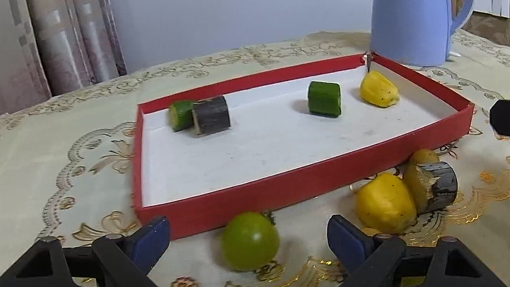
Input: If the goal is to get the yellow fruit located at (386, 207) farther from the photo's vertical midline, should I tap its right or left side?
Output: left
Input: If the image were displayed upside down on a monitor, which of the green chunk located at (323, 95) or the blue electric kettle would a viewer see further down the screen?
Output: the blue electric kettle
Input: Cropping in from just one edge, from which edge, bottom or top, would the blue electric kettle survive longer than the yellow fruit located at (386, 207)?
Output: bottom
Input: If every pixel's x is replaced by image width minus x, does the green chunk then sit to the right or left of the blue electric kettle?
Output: right
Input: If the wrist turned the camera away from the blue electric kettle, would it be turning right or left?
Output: left
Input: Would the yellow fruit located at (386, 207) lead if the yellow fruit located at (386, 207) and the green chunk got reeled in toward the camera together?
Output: yes
